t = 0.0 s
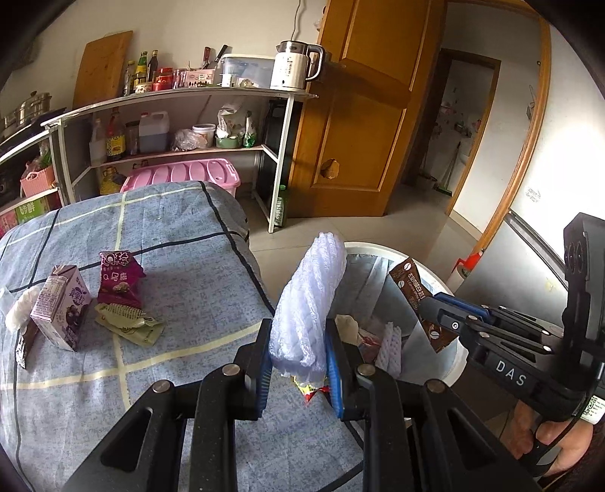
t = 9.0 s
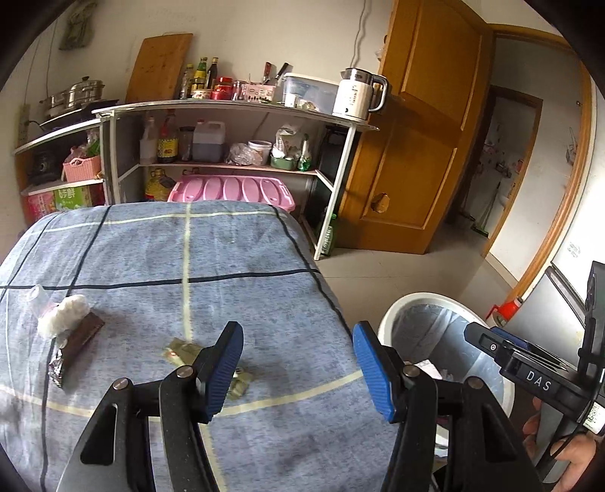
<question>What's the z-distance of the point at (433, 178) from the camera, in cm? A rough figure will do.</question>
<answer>The point at (433, 178) sits about 118 centimetres away.</answer>
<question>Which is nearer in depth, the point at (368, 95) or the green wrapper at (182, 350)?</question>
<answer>The green wrapper at (182, 350) is nearer the lens.</answer>
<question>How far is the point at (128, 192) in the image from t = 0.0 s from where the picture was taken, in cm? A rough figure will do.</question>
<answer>It's about 34 centimetres away.</answer>
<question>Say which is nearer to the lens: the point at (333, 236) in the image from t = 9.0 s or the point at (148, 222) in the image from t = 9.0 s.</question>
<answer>That's the point at (148, 222) in the image from t = 9.0 s.</answer>
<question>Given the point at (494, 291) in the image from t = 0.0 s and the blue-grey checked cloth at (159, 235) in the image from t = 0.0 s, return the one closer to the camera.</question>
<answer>Should be the blue-grey checked cloth at (159, 235) in the image from t = 0.0 s.</answer>
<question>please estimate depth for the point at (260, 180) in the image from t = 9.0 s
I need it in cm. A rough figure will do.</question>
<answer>112 centimetres.</answer>
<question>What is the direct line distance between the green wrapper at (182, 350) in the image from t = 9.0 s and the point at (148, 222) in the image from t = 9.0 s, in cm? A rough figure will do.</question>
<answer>Approximately 25 centimetres.</answer>
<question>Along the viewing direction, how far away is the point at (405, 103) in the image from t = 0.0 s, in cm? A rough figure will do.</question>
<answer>I'd say 105 centimetres.</answer>
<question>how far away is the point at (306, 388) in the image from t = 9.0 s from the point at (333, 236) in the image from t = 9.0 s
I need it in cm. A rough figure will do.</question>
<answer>My estimate is 107 centimetres.</answer>
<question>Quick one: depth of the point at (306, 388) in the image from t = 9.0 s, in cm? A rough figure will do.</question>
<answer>Its depth is about 18 centimetres.</answer>
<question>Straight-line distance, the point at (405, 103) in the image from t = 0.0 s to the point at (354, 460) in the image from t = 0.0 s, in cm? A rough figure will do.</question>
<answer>That's roughly 157 centimetres.</answer>
